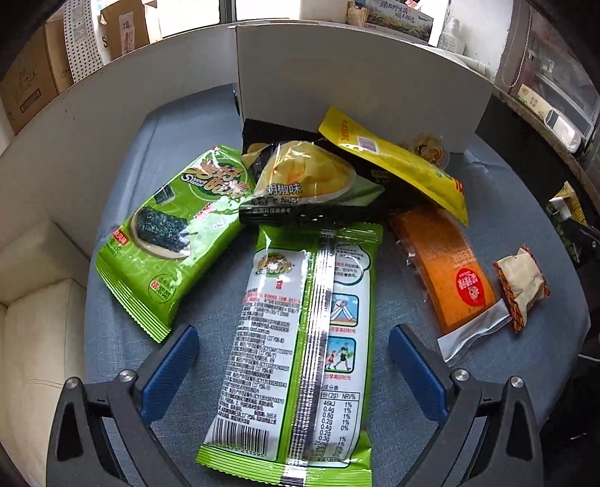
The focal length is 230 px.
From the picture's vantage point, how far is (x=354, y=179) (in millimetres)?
122

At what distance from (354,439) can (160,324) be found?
0.112 metres

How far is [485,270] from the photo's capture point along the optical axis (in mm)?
138

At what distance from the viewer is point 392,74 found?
0.433 ft

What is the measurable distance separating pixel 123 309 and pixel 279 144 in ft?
0.466

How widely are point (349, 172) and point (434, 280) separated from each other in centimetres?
8.0

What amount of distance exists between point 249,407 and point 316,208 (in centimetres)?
10.1

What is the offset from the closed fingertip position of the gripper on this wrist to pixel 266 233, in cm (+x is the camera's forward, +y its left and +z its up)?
(0.4, 1.7, 5.0)

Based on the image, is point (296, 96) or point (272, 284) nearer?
point (272, 284)

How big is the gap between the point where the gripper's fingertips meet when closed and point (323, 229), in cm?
5.4

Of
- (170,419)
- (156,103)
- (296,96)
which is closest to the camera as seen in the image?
(170,419)

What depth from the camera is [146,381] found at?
2.41 inches

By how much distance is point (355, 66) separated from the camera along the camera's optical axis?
12.4cm

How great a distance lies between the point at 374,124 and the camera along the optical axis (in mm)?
177

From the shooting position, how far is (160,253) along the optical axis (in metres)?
0.119

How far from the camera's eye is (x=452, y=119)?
0.583 ft

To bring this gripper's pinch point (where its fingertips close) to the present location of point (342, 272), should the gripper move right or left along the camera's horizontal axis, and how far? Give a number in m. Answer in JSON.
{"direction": "right", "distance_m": 0.025}

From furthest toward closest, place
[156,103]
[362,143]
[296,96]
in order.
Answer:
[156,103] → [296,96] → [362,143]

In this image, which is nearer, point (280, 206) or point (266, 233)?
point (280, 206)

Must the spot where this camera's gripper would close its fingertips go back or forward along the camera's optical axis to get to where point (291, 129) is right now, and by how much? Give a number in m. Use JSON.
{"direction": "forward", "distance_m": 0.036}

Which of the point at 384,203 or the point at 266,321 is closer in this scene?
the point at 266,321

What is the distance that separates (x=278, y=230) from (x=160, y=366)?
9.6 cm

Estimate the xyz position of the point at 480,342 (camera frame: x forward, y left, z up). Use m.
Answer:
(0.110, -0.123, -0.056)

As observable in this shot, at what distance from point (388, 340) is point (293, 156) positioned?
0.370 feet

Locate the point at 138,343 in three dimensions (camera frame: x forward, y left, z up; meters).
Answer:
(0.106, 0.092, -0.049)

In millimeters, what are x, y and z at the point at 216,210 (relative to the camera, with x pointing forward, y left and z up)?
(138, 50, 31)

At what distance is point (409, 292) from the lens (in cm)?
12.9
